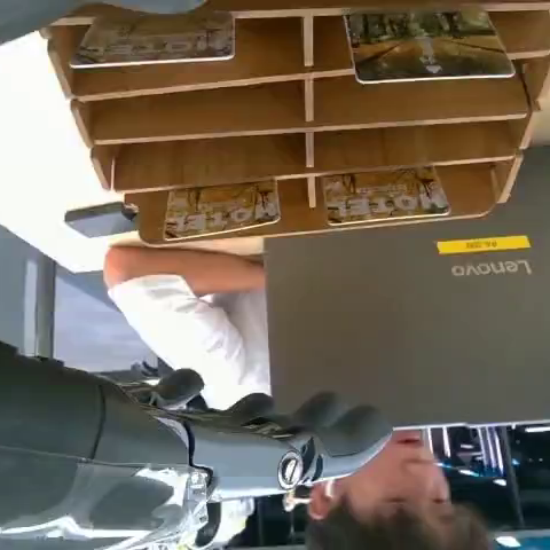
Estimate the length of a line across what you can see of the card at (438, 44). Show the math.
True size: about 5.4 cm
Endpoints: (351, 48), (501, 42)
Size in pixels = sqrt((501 - 351)^2 + (48 - 42)^2) = 150 px
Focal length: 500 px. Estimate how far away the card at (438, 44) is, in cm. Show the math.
Depth = focal length * true size / size in pixels = 500 * 5.4 / 150 = 18.0 cm
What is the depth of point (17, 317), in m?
1.46
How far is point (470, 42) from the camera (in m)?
0.17
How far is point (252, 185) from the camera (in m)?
0.24
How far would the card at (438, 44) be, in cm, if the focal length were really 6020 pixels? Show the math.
Depth = focal length * true size / size in pixels = 6020 * 5.4 / 150 = 216.7 cm
